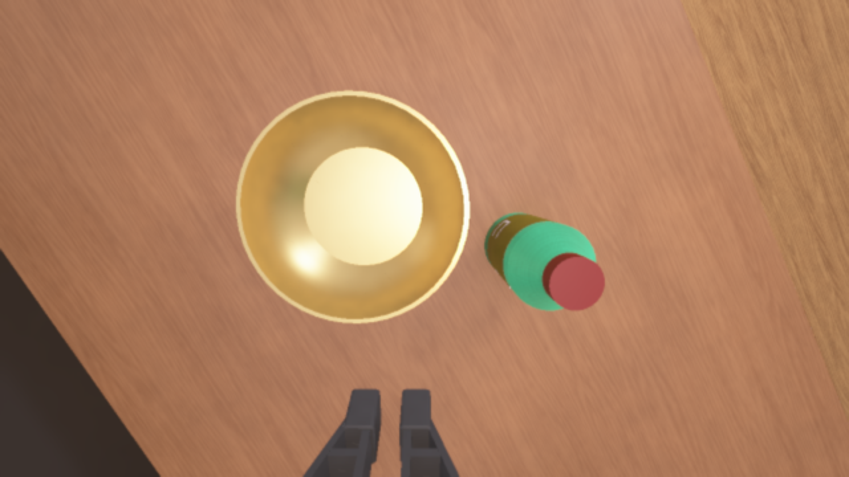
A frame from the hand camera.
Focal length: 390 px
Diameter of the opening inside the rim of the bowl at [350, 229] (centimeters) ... 16
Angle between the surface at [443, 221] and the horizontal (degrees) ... 50
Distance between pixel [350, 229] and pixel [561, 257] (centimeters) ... 18
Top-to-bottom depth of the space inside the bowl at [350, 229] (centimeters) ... 5
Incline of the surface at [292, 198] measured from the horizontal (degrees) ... 39
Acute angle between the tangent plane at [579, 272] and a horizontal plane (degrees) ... 0
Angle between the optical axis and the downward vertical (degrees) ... 8
